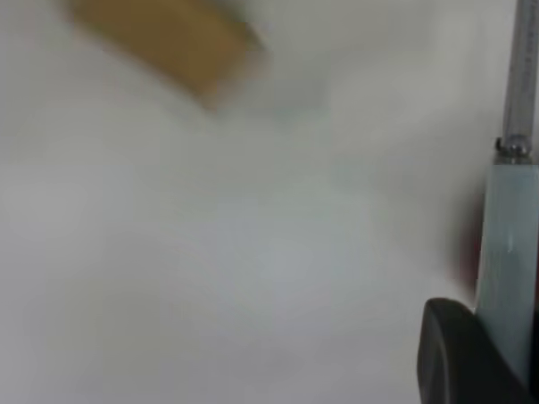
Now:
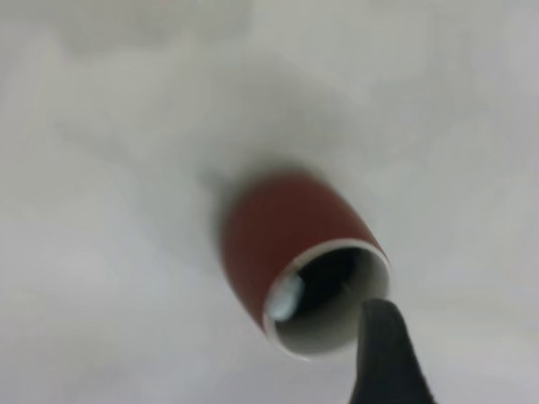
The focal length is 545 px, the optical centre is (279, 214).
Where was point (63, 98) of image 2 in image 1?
[337, 22]
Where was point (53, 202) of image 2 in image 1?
[286, 163]
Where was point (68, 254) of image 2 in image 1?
[285, 231]
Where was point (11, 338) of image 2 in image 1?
[198, 325]
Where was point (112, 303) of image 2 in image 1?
[319, 295]
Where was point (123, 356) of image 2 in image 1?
[314, 357]
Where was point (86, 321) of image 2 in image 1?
[284, 313]
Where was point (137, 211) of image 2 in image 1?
[378, 185]
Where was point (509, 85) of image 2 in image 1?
out of view
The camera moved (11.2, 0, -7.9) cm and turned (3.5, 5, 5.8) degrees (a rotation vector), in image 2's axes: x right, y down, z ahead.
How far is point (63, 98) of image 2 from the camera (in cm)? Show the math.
Match in image 1: (337, 22)
Lens distortion: small
Corrected for the turn = (337, 22) rotated by (-3.5, -5, -5.8) degrees = (271, 57)
Disparity in x = 271 − 63 = 208 px
Pixels from centre = 271 − 279 = -8 px
Depth = (focal length × move right − pixels from centre × move ahead) / disparity = (545 × 11.2 − (-8) × (-7.9)) / 208 = (6104 − 63.2) / 208 = 6040.8 / 208 = 29.0 cm
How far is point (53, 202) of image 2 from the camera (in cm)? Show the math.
Match in image 1: (286, 163)
Lens distortion: small
Corrected for the turn = (286, 163) rotated by (-3.5, -5, -5.8) degrees = (235, 198)
Disparity in x = 235 − 53 = 182 px
Pixels from centre = 235 − 279 = -44 px
Depth = (focal length × move right − pixels from centre × move ahead) / disparity = (545 × 11.2 − (-44) × (-7.9)) / 182 = (6104 − 347.6) / 182 = 5756.4 / 182 = 31.6 cm
